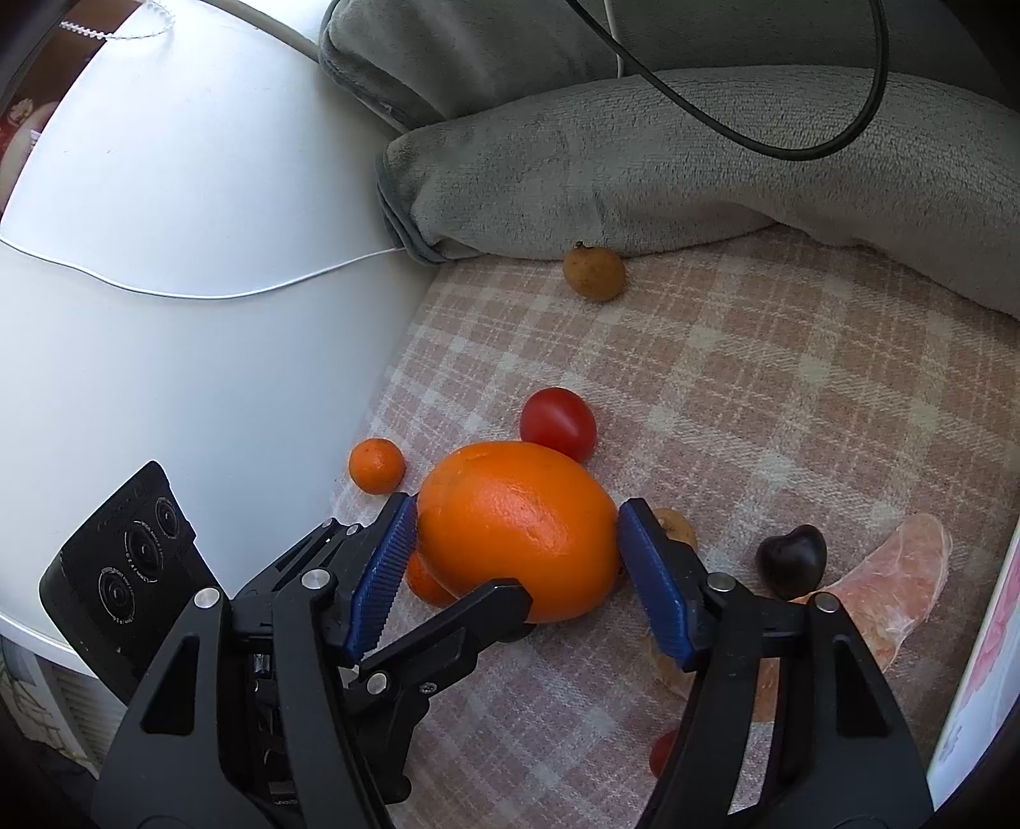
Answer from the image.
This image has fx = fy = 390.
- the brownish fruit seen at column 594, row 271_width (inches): 1.2
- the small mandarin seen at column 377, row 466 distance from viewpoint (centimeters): 22.8
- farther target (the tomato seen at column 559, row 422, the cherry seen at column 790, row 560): tomato
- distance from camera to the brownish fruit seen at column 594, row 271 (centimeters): 16.8
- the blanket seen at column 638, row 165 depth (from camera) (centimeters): 13.7
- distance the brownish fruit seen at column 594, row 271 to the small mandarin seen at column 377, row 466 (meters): 0.166
